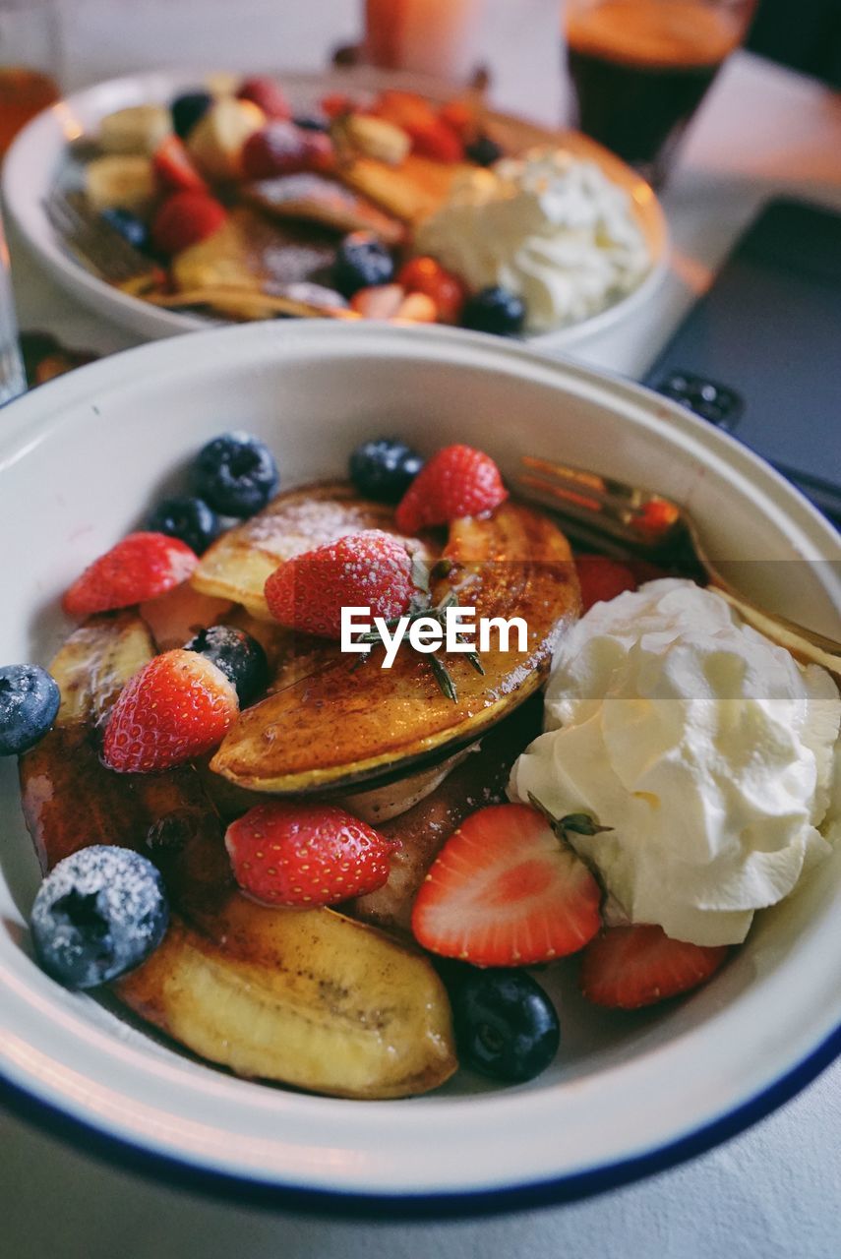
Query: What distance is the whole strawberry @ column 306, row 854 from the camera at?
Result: approximately 20.5 cm
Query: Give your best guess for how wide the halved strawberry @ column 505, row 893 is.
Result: approximately 2.6 cm
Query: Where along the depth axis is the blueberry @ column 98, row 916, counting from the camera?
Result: approximately 19.1 cm
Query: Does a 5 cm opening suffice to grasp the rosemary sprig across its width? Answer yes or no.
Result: yes
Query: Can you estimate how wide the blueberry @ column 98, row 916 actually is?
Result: approximately 1.9 cm
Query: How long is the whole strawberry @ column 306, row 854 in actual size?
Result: approximately 2.6 cm
